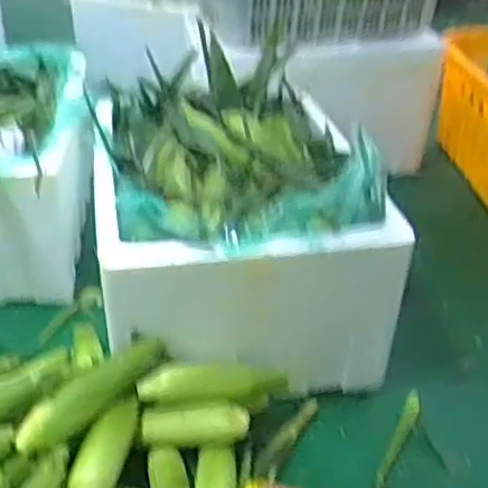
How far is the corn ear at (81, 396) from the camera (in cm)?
94.7
